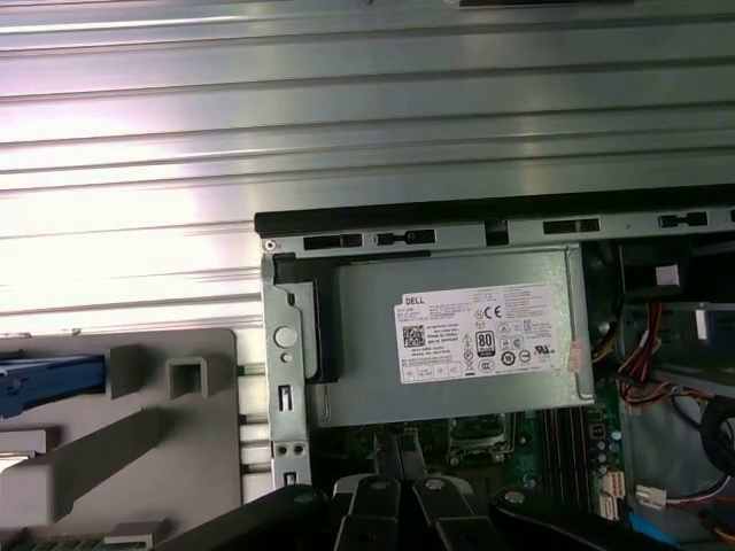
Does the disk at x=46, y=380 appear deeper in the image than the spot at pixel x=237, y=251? nope
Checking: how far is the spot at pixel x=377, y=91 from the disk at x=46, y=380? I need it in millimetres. around 316 mm
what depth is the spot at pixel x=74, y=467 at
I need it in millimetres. around 240 mm
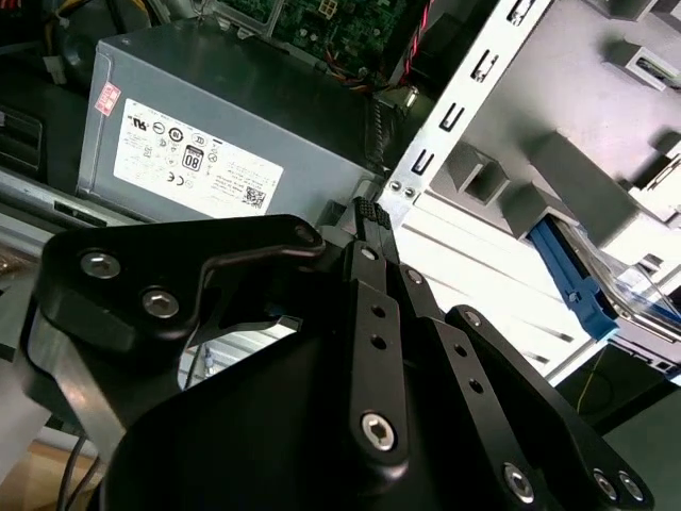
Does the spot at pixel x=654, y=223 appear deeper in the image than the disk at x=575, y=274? nope
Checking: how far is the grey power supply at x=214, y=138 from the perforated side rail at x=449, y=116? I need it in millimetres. around 107 mm
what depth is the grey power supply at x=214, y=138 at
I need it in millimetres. around 197 mm
